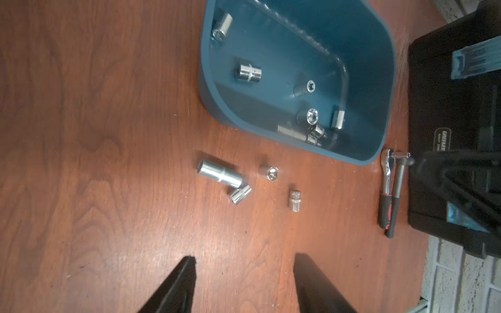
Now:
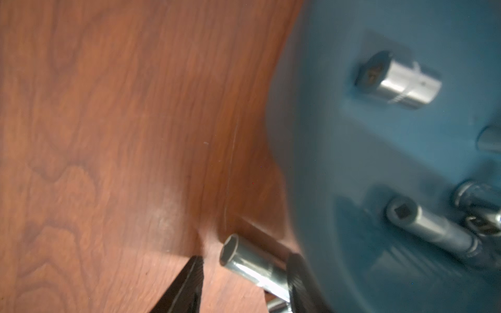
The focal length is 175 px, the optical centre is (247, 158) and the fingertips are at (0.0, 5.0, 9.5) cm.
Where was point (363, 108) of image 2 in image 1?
[243, 85]
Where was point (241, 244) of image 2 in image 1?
[205, 161]
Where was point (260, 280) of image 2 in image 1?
[219, 177]
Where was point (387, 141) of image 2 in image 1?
[258, 97]
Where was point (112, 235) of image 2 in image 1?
[133, 177]
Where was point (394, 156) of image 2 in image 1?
[263, 103]
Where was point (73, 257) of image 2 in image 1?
[109, 198]
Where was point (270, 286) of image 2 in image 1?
[225, 178]
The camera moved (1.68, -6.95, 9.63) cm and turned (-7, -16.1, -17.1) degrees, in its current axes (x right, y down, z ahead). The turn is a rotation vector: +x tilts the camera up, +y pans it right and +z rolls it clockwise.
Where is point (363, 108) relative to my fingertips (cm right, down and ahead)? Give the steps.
In image 1: (243, 85)
Lens distortion: small, but non-square pixels can throw off triangulation
Depth ≈ 8.6 cm
Right of the camera ≈ 5.7 cm
Down from the camera ≈ -2.3 cm
Offset = (right, down, depth) - fingertips = (5.7, -2.3, 8.6) - (0.0, 5.0, 9.5) = (5.7, -7.3, -0.9) cm
Between the fingers? no
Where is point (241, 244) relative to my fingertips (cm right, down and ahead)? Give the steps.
In image 1: (205, 161)
Lens distortion: small
Corrected for the turn = (205, 161) rotated by (7, 16.1, 17.1) degrees = (258, 135)
Parallax in y = 135 - 244 = -109 px
Pixels from centre = 135 - 158 = -23 px
Depth = (focal length * move down - pixels from centre * move ahead) / parallax = (175 * (-6.95) - (-23) * 9.63) / (-109) = (-1216.25 - (-221.49)) / (-109) = -994.76 / (-109) = 9.1 cm
Right of the camera ≈ -0.3 cm
Down from the camera ≈ 4.2 cm
Offset = (right, down, depth) - fingertips = (-0.3, 4.2, 9.1) - (0.0, 5.0, 9.5) = (-0.3, -0.8, -0.4) cm
Between the fingers? yes
